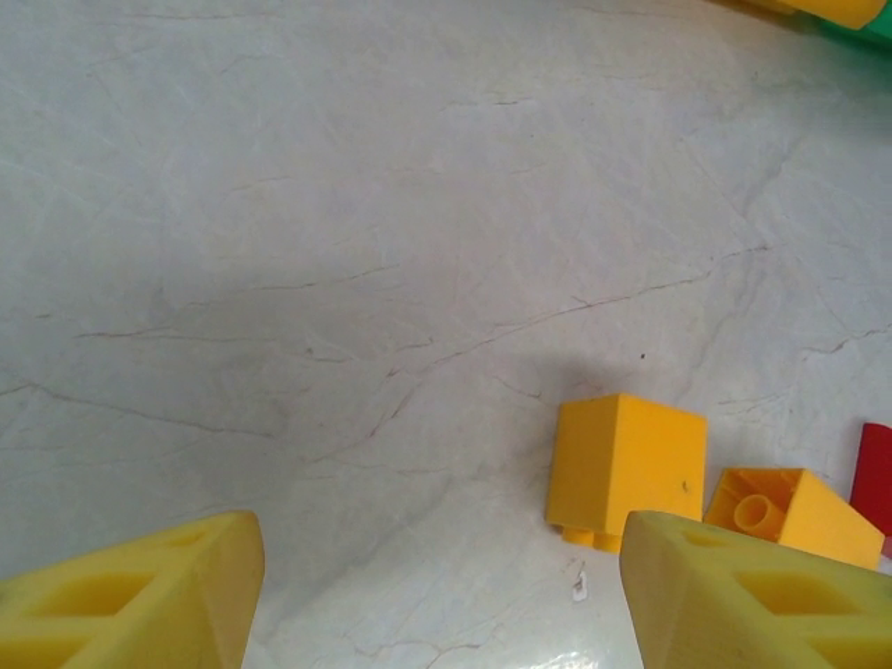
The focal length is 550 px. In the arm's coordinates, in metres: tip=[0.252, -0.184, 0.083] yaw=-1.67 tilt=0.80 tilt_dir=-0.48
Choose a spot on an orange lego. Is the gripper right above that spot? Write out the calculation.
Orange lego: at (625, 468)
Where the gripper would land: (356, 522)
Gap right in the image ≈ 0.066 m
Gap up in the image ≈ 0.014 m
Image right, in the arm's axes = (cos(yaw), sin(yaw)) = (cos(-1.67), sin(-1.67)) = (-0.099, -0.995)
Image up, in the arm's axes = (-sin(yaw), cos(yaw)) = (0.995, -0.099)
Move = gap right · image right + gap up · image up = 0.066 · (-0.099, -0.995) + 0.014 · (0.995, -0.099) = (0.007, -0.067) m
New position = tip + move = (0.252, -0.184) + (0.007, -0.067) = (0.259, -0.251) m
Distance to move = √(0.007² + (-0.067)²) = 0.067 m
Lined up (within 0.02 m)? 0.067 ≥ 0.02, so no
